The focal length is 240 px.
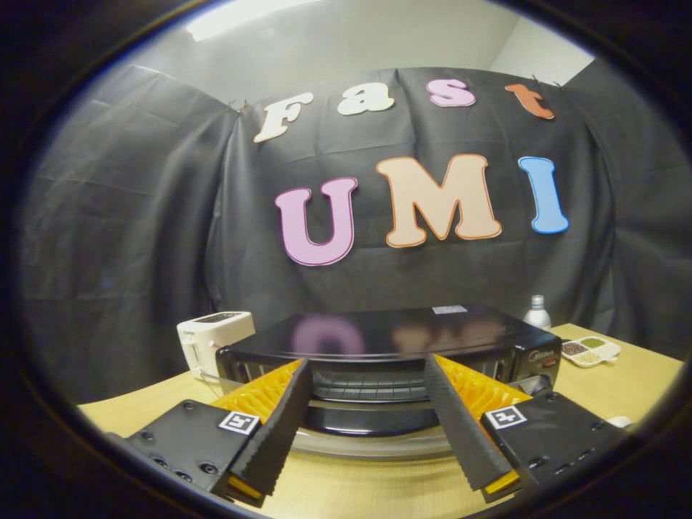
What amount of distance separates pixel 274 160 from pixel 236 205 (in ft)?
0.823

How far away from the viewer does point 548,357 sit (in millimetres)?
127

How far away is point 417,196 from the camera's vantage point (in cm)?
64.7

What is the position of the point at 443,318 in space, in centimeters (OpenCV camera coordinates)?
(12.2, 8.6, 27.0)

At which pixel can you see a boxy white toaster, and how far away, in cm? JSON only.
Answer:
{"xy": [211, 342], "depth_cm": 40.3}

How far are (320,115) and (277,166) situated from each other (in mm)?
304

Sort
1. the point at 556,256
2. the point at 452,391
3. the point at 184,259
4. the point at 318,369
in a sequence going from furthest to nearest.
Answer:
the point at 184,259
the point at 556,256
the point at 318,369
the point at 452,391

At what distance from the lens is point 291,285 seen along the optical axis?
2.496ft

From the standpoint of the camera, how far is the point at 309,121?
808 mm

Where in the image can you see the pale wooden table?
(626, 389)

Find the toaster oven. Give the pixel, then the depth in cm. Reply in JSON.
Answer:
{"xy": [388, 346], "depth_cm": 19.7}

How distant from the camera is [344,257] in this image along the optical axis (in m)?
0.707

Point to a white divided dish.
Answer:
[590, 351]

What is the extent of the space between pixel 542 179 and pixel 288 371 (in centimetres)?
88.1

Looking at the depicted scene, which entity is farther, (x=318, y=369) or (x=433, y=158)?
(x=433, y=158)

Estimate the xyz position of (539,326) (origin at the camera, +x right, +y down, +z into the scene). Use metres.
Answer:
(0.363, 0.145, 0.318)

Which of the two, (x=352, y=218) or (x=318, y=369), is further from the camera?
(x=352, y=218)

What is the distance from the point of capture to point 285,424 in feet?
0.256

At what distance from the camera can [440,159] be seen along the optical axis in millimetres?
635

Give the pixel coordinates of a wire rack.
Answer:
[370,389]

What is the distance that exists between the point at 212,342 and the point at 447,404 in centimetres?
47.4

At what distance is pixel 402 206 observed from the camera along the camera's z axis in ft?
2.160

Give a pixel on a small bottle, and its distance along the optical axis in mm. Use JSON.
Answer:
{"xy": [538, 313], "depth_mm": 331}
